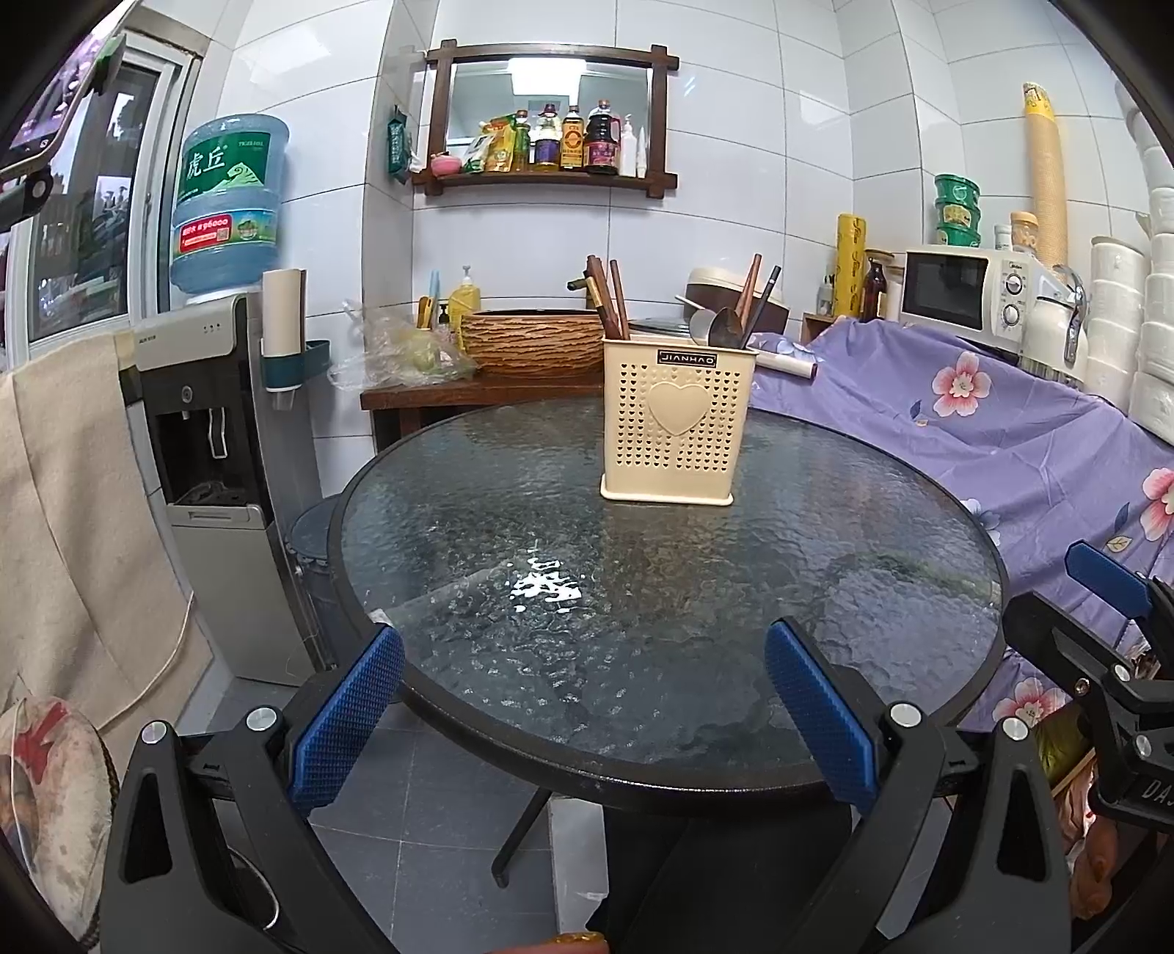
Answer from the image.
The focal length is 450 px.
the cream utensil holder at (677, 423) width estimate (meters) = 0.130
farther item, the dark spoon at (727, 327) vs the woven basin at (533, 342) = woven basin
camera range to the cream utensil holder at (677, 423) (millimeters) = 402
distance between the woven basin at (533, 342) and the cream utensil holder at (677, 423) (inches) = 23.4
